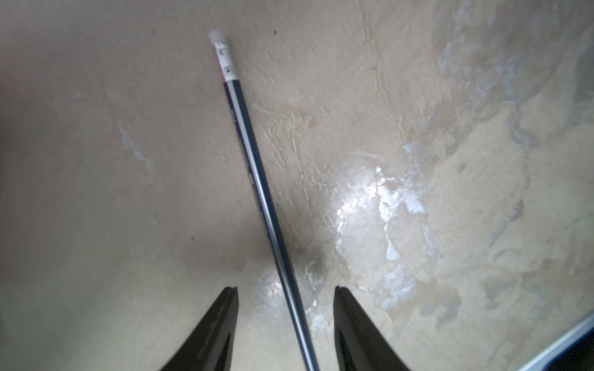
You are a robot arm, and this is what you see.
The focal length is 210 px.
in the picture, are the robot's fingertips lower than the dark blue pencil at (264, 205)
Yes.

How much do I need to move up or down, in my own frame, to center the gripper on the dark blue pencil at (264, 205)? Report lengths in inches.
up 1.4

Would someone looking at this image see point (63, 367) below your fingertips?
Yes.

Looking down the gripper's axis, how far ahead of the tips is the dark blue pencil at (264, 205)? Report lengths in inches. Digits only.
0.7

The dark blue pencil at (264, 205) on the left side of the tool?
Yes.

